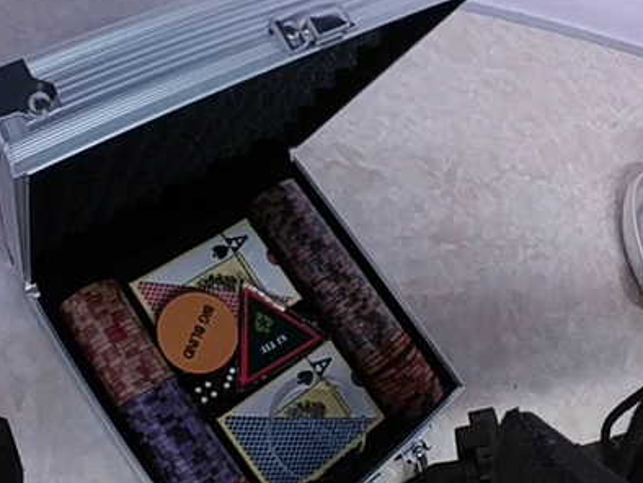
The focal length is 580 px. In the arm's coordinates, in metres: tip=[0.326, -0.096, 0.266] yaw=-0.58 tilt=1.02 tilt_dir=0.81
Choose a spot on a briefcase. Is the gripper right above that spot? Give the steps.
Briefcase: at (247, 69)
Spot straight below the gripper: (140, 473)
Offset right in the image: about 0.006 m
Offset up in the image: about 0.107 m
Image right, in the arm's axes = (cos(yaw), sin(yaw)) = (cos(-0.58), sin(-0.58)) = (0.836, -0.548)
Image up, in the arm's axes = (-sin(yaw), cos(yaw)) = (0.548, 0.836)
Move = offset right * image right + offset up * image up = 0.006 * (0.836, -0.548) + 0.107 * (0.548, 0.836) = (0.064, 0.086) m
Goal = tip + move = (0.326, -0.096) + (0.064, 0.086) = (0.390, -0.010) m
Length of the move = sqrt(0.064^2 + 0.086^2) = 0.107 m
Lined up (within 0.02 m)? 0.107 >= 0.02, so no
